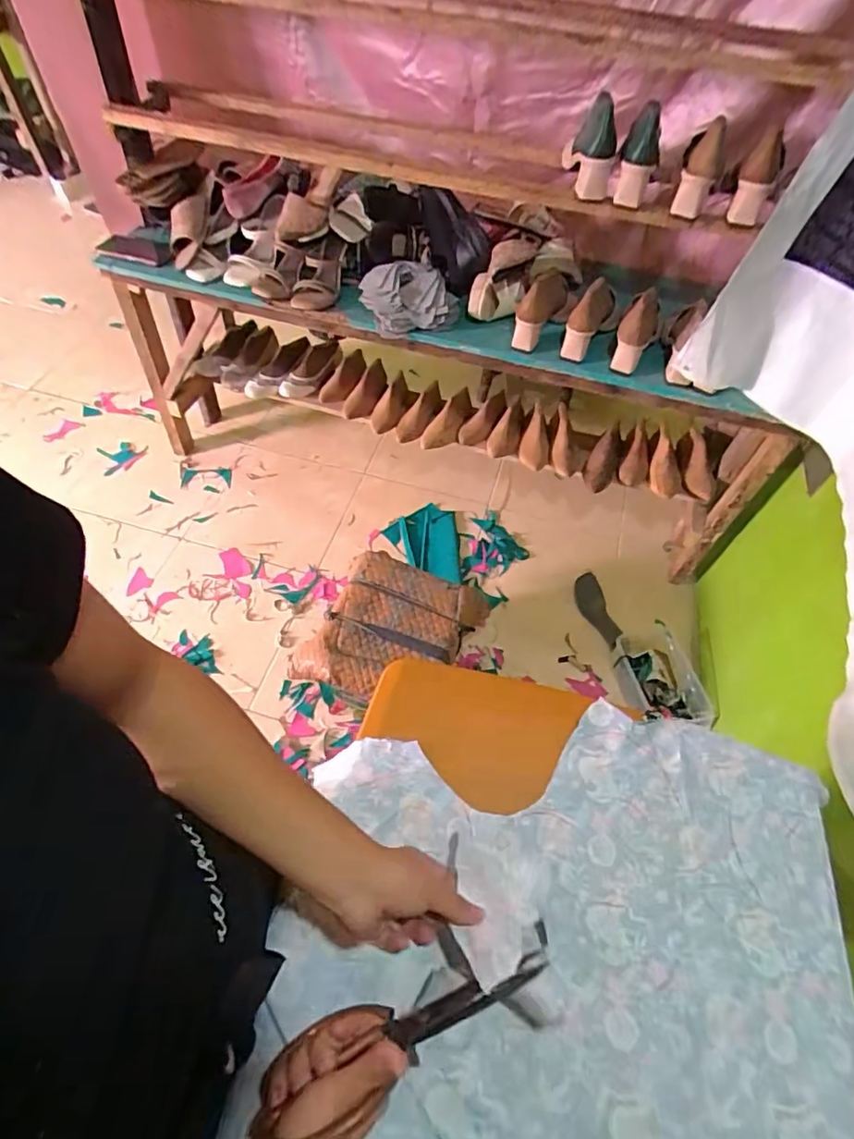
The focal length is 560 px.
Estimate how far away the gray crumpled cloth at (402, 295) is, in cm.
115.5
